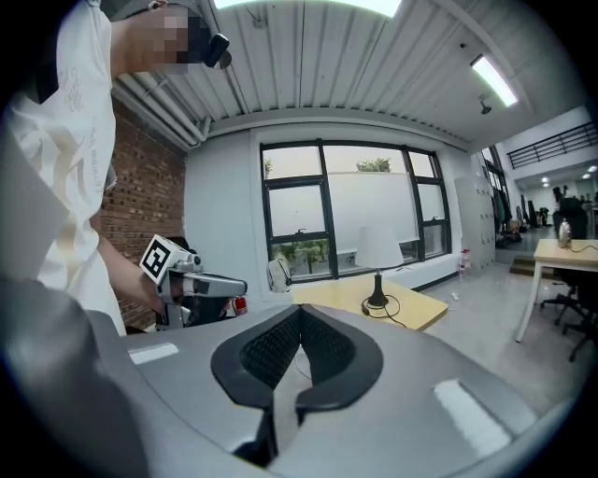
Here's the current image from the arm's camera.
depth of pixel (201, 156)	1.69 m.
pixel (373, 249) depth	0.53 m.
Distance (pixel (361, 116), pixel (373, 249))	2.23 m.
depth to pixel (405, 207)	2.14 m.
